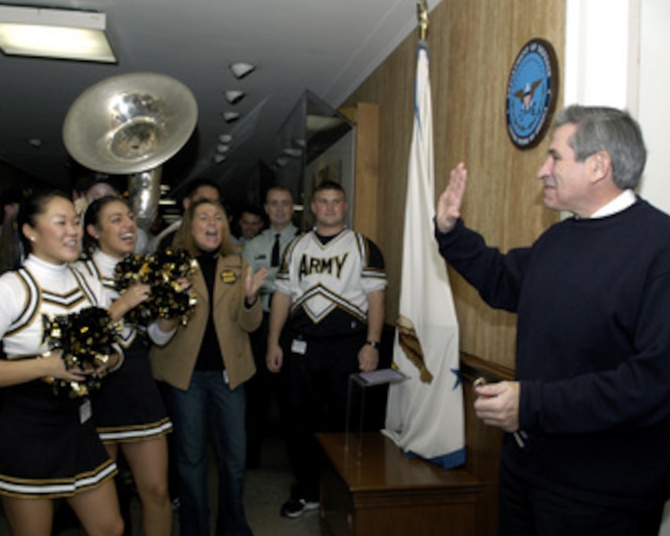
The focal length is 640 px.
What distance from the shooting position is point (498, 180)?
2.73m

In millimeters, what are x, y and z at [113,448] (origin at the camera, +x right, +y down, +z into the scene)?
(-853, 698, 2429)

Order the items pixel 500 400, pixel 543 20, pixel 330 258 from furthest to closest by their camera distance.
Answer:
pixel 330 258 → pixel 543 20 → pixel 500 400

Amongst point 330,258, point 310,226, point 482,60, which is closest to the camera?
point 482,60

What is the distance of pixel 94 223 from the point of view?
2.59 m

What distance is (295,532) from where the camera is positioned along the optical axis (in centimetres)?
325

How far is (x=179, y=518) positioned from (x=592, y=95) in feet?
8.17

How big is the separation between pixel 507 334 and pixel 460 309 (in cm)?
48

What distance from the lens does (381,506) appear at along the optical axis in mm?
2564

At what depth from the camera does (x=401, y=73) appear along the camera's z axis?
13.3 feet

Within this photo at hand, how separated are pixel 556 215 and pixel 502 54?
827 mm

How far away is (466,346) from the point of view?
3018mm

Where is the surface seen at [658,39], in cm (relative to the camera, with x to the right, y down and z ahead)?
(114, -80, 227)

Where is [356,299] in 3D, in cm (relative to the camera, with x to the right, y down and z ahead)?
(12, 17, 339)

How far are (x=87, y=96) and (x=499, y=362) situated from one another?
2543mm

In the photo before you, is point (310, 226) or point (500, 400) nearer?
point (500, 400)

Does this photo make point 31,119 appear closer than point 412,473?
No

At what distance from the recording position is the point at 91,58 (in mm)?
4401

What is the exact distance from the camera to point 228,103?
6.08m

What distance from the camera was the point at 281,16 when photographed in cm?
384

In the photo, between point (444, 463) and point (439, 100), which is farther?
point (439, 100)

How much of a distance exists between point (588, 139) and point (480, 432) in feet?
5.04

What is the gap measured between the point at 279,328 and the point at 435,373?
103cm
